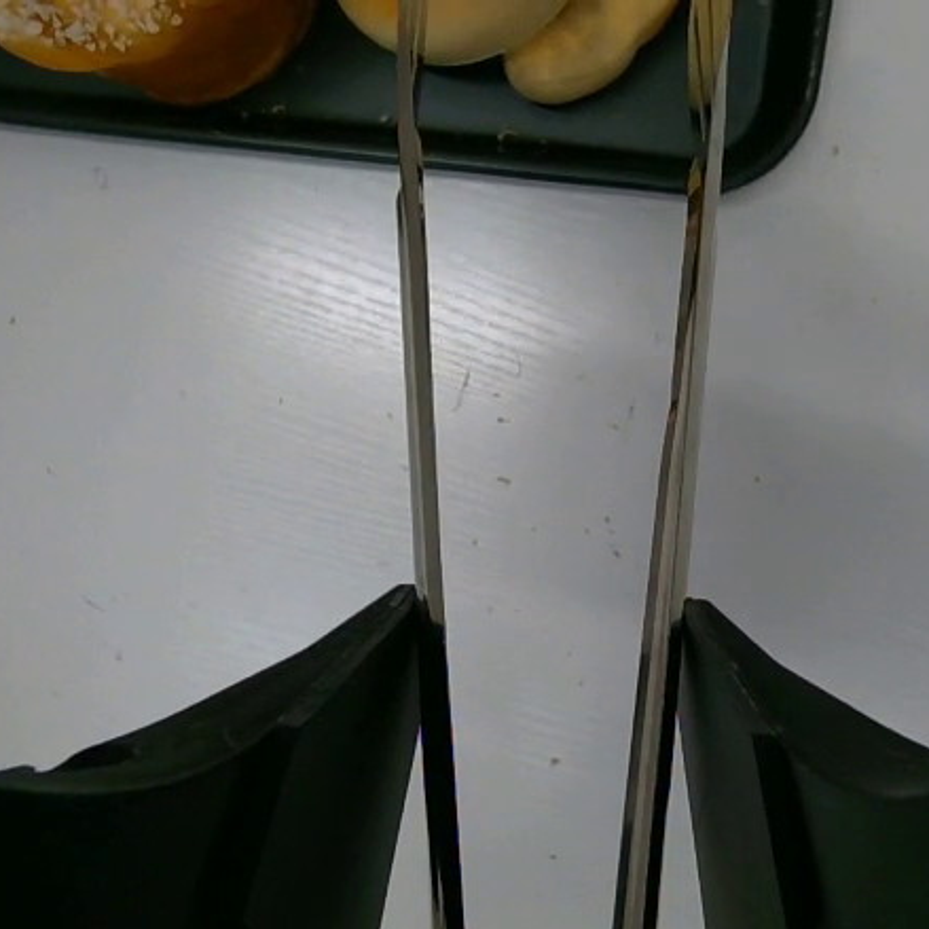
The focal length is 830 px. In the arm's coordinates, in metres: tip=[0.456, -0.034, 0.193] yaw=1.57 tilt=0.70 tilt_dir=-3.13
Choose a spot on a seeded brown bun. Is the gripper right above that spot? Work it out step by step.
Seeded brown bun: at (138, 32)
Going straight down, the gripper lands at: (575, 475)
Gap right in the picture ≈ -0.119 m
Gap up in the picture ≈ 0.133 m
Picture right, in the arm's axes = (cos(yaw), sin(yaw)) = (cos(1.57), sin(1.57)) = (0.001, 1.000)
Picture up, in the arm's axes = (-sin(yaw), cos(yaw)) = (-1.000, 0.001)
Move = gap right · picture right + gap up · picture up = -0.119 · (0.001, 1.000) + 0.133 · (-1.000, 0.001) = (-0.133, -0.119) m
Goal = tip + move = (0.456, -0.034) + (-0.133, -0.119) = (0.323, -0.153) m
Length of the move = √((-0.133)² + (-0.119)²) = 0.178 m
Lined up (within 0.02 m)? 0.178 ≥ 0.02, so no
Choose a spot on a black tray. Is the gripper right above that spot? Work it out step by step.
Black tray: at (762, 117)
Going straight down, the gripper lands at: (575, 475)
Gap right in the picture ≈ 0.065 m
Gap up in the picture ≈ 0.127 m
Picture right, in the arm's axes = (cos(yaw), sin(yaw)) = (cos(1.57), sin(1.57)) = (0.001, 1.000)
Picture up, in the arm's axes = (-sin(yaw), cos(yaw)) = (-1.000, 0.001)
Move = gap right · picture right + gap up · picture up = 0.065 · (0.001, 1.000) + 0.127 · (-1.000, 0.001) = (-0.127, 0.065) m
Goal = tip + move = (0.456, -0.034) + (-0.127, 0.065) = (0.329, 0.031) m
Length of the move = √((-0.127)² + 0.065²) = 0.143 m
Lined up (within 0.02 m)? 0.143 ≥ 0.02, so no
